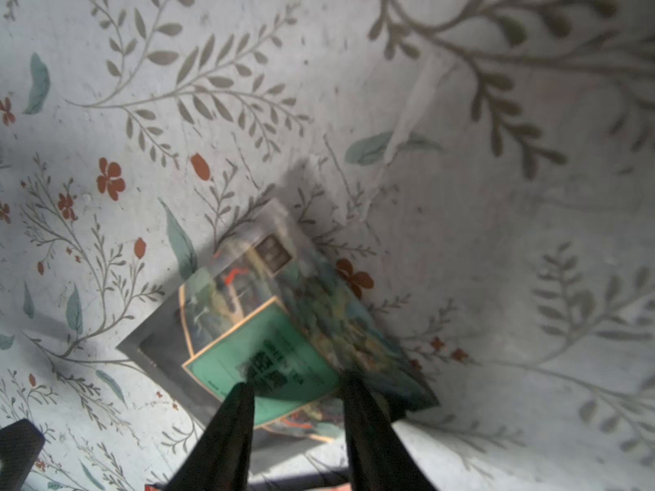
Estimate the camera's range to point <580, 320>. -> 7.5 centimeters.
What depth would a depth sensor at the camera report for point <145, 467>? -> 16.0 centimeters.
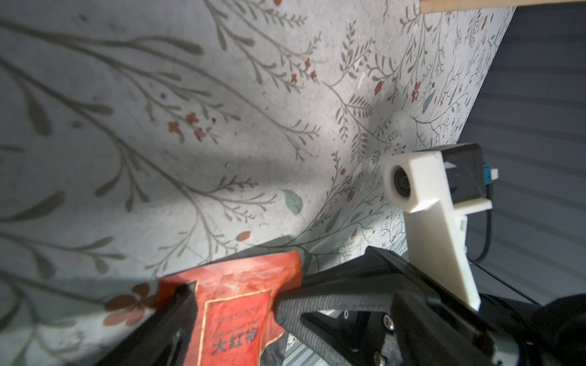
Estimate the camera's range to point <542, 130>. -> 44.0 centimeters.
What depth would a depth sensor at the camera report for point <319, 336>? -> 13.4 centimeters.
